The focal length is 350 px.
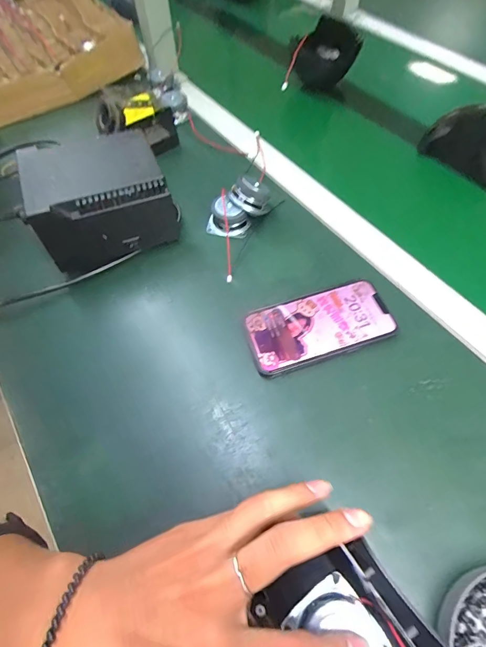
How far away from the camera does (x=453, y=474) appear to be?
0.291 meters

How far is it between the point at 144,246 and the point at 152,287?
51 mm

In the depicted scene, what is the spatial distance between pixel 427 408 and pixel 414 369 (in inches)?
1.44

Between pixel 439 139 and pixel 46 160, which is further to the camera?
pixel 439 139

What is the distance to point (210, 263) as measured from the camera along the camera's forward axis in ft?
1.336

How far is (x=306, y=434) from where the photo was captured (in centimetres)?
31.4

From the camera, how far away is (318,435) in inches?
12.38

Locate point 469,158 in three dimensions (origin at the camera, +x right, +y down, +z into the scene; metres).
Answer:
(0.311, -0.226, 0.486)

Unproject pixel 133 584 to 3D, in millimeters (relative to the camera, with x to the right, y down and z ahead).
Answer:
(-59, 141, 191)

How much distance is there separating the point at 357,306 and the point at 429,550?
21.3cm

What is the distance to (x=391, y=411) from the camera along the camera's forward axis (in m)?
0.322

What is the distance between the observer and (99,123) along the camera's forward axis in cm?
48.1

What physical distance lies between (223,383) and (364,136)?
666 mm

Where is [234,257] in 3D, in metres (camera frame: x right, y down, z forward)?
(-0.009, -0.077, 0.413)

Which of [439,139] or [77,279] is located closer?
[77,279]

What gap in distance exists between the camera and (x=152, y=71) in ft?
1.929

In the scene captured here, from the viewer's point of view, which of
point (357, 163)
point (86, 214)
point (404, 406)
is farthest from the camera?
point (357, 163)

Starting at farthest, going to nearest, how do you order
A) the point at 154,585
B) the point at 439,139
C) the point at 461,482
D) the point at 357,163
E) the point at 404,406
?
1. the point at 357,163
2. the point at 439,139
3. the point at 404,406
4. the point at 461,482
5. the point at 154,585

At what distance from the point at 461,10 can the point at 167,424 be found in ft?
6.584

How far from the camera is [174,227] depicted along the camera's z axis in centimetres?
41.0

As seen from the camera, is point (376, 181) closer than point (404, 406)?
No

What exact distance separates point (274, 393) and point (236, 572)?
16.4 cm

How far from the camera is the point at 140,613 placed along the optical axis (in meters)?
0.180
